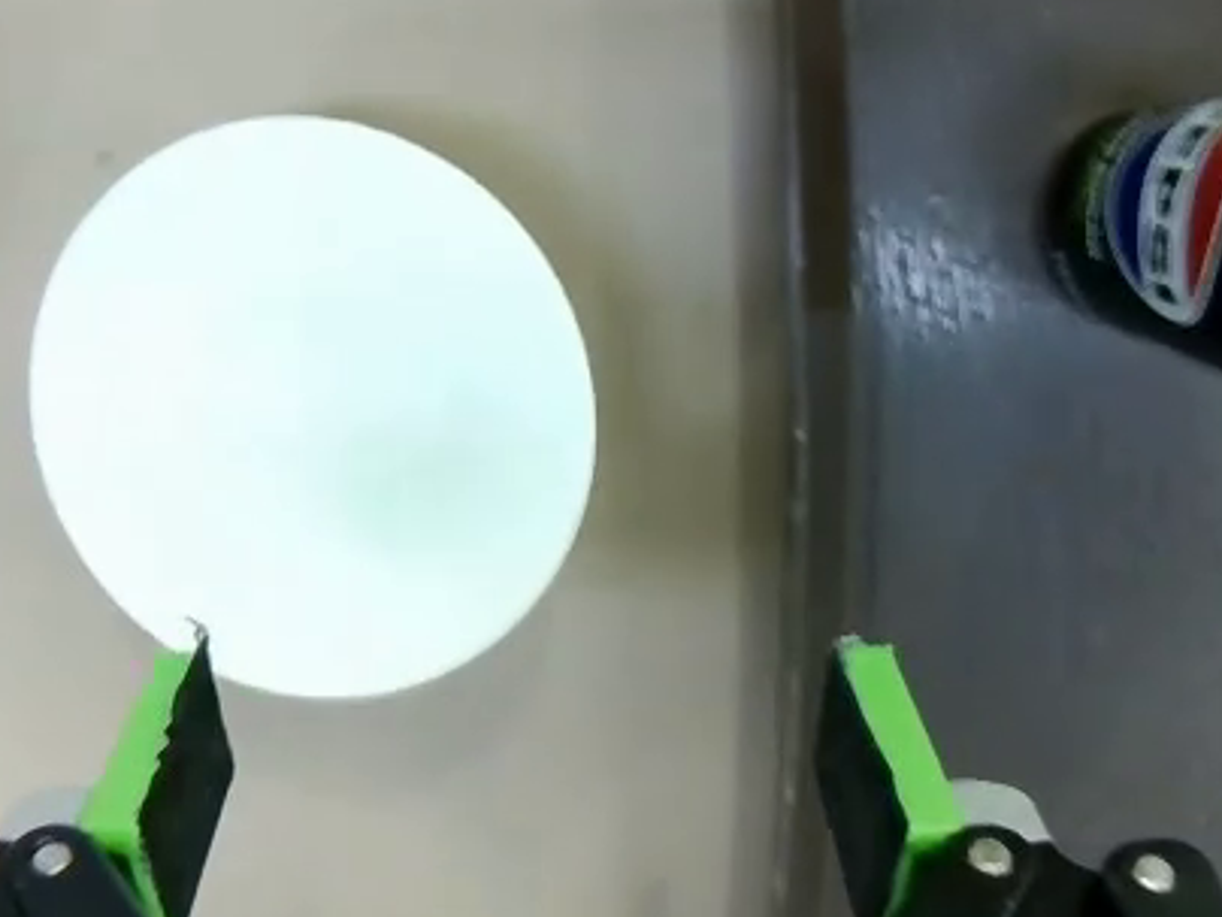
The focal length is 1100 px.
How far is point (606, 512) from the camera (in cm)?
25.6
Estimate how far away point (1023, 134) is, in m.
0.226
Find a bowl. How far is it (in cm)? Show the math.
Position in the image: (316, 407)
Opposite edges: (102, 197), (521, 616)
Size in the image = √((521 − 102)² + (616 − 197)²) = 593 px
Physical size ≈ 11.5 cm
Depth = focal length × physical size / size in the image = 1100 × 11.5 / 593 = 21.3 cm
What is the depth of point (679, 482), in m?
0.252
